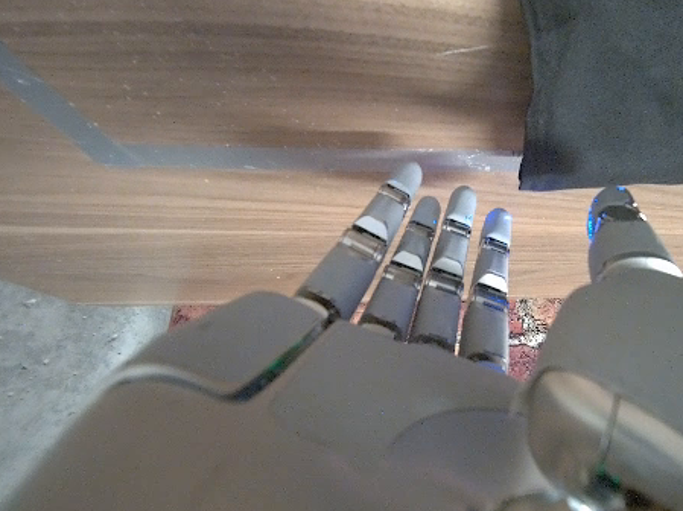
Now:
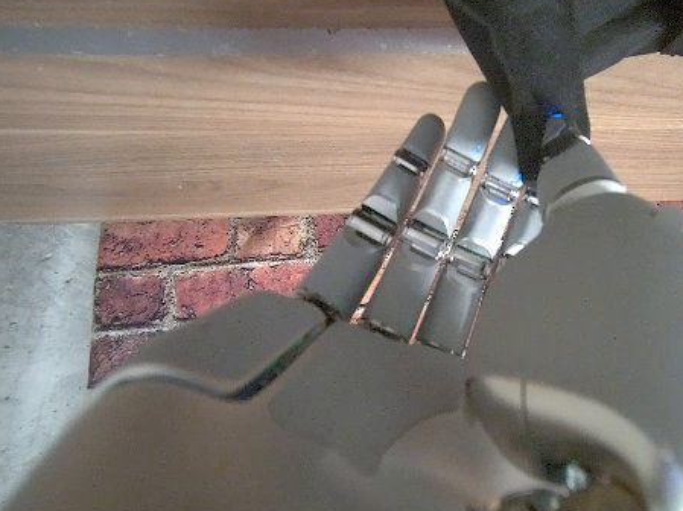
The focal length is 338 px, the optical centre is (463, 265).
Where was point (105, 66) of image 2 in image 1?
[269, 178]
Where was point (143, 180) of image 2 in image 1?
[244, 271]
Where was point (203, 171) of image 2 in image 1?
[308, 264]
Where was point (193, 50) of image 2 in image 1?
[366, 166]
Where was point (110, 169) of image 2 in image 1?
[217, 262]
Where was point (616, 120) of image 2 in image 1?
out of view
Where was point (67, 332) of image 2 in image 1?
hidden
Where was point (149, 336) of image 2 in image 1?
hidden
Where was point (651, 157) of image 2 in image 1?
out of view
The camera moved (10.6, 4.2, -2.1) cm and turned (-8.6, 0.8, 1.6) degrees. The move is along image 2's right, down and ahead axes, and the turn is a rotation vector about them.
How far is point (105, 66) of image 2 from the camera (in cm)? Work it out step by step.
Match in image 1: (269, 178)
Lens distortion: small, but non-square pixels can throw off triangulation
Depth by eye ~ 21.8 cm
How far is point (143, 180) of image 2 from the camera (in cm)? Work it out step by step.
Match in image 1: (244, 271)
Lens distortion: small
With the camera's turn undone = (244, 271) rotated by (8.6, -0.8, -1.6) degrees = (235, 226)
Shift in x = 235 - 143 = 92 px
Pixels from centre = 235 - 463 = -228 px
Depth = (focal length * move right - pixels from centre * move ahead) / shift = (338 * 10.6 - (-228) * (-2.1)) / 92 = (3582.8 - 478.8) / 92 = 3104 / 92 = 33.7 cm
